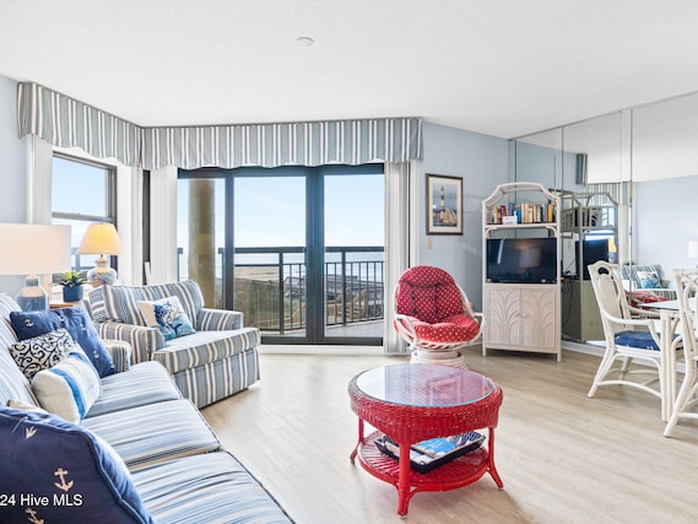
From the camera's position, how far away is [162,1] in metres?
2.46

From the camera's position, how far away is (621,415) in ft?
9.53

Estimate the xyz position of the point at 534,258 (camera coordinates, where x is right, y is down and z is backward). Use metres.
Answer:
(1.91, -0.04, -4.54)

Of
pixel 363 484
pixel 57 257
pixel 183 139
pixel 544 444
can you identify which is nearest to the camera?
pixel 363 484

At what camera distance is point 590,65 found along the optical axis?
127 inches

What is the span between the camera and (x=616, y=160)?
4408 millimetres

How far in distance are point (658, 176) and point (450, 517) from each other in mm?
3927

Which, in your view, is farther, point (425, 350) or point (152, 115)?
point (152, 115)

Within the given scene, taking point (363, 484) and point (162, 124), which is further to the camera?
point (162, 124)

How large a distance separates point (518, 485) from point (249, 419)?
169 cm

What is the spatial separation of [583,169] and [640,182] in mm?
595

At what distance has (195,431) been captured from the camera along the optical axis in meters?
1.73

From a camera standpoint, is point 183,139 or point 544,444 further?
point 183,139

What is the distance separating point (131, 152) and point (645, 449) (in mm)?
5038

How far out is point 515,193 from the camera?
208 inches

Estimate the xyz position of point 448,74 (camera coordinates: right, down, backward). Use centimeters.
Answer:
(76, -144, -341)

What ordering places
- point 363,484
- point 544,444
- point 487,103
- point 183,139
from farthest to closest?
point 183,139 → point 487,103 → point 544,444 → point 363,484

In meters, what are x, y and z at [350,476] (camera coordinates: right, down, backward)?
(0.01, 1.05, -2.18)

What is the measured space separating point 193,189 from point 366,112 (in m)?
2.18

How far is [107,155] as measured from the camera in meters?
4.41

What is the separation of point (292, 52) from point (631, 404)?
11.2 feet

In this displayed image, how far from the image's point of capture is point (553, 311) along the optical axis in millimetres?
4429

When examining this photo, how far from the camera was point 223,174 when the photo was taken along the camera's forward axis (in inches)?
199
